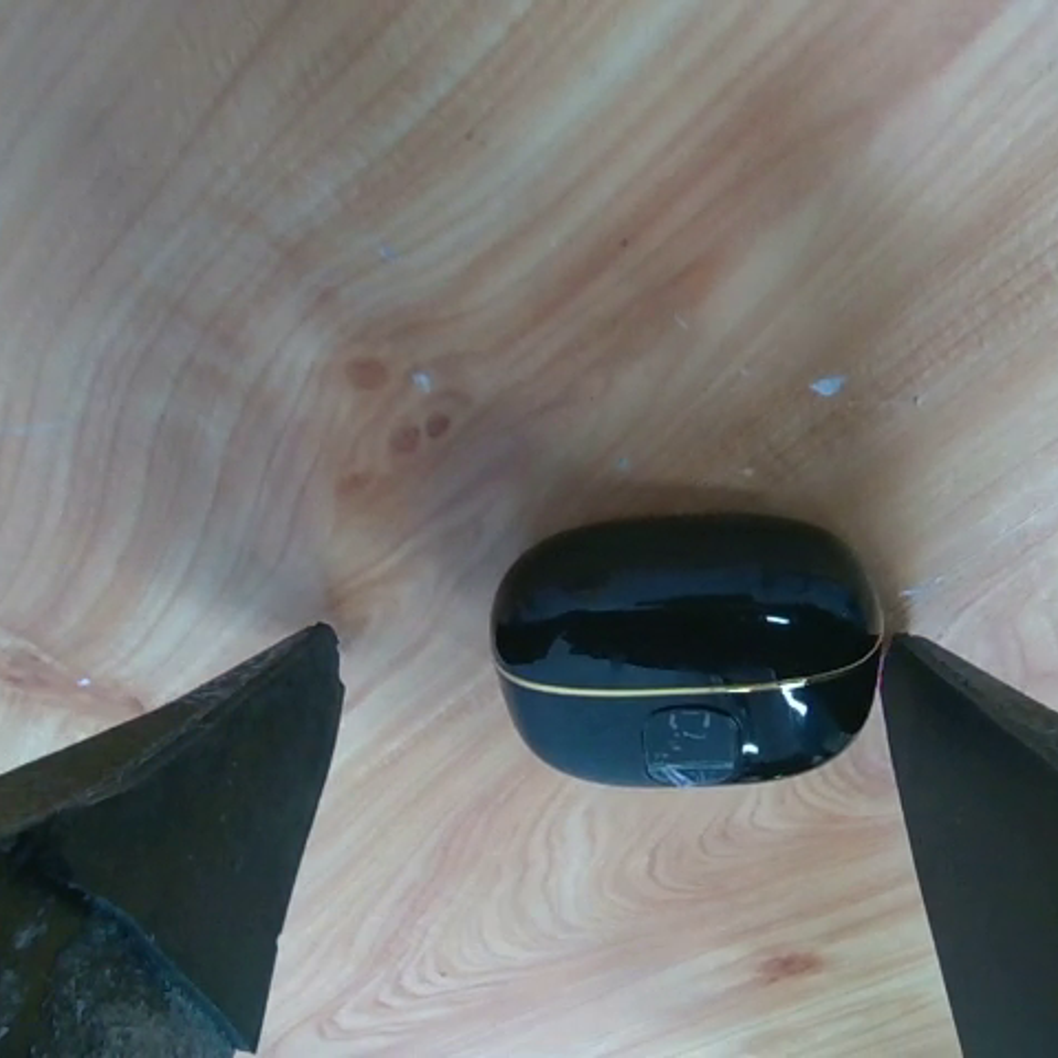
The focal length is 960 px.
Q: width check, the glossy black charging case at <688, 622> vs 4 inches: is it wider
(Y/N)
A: N.
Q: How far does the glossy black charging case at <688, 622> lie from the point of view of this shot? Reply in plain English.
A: Looks like 5 inches.
